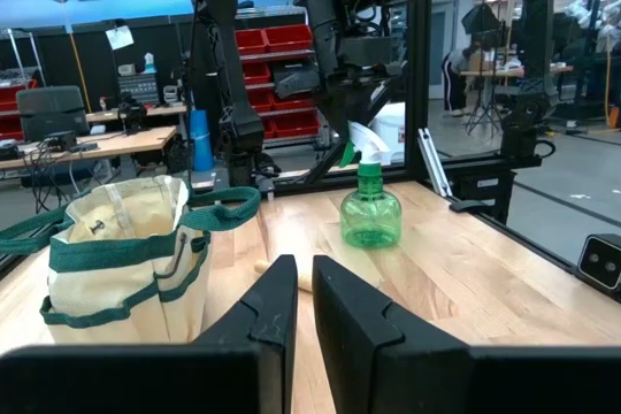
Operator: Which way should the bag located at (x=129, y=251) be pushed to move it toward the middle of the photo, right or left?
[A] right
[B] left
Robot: [A] right
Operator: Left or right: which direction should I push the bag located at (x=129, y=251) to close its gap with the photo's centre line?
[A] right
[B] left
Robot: [A] right
